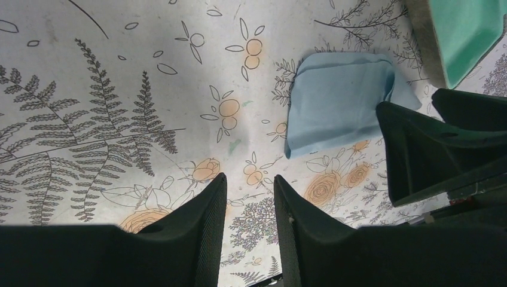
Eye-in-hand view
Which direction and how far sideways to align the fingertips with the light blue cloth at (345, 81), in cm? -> For the light blue cloth at (345, 81): 6.6 centimetres right.
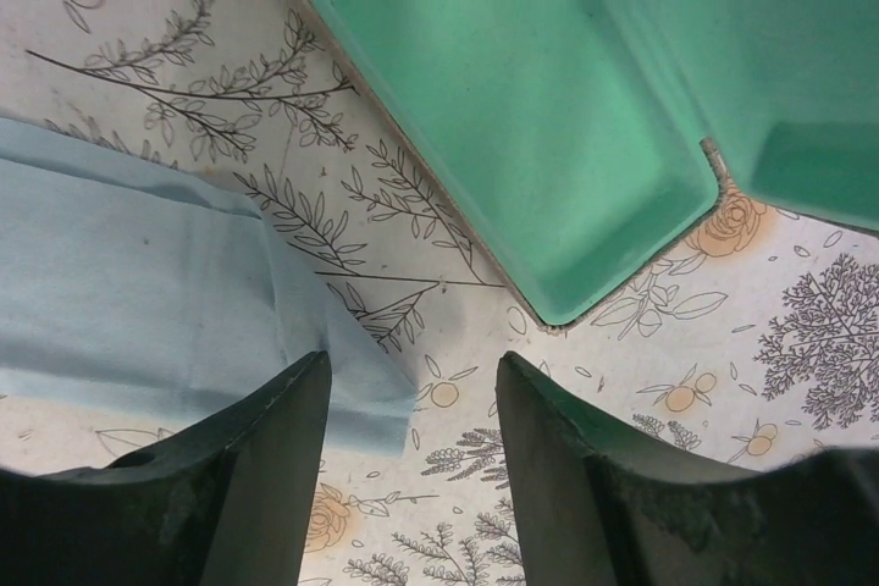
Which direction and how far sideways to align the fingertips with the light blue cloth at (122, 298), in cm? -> For the light blue cloth at (122, 298): 7.9 centimetres left.
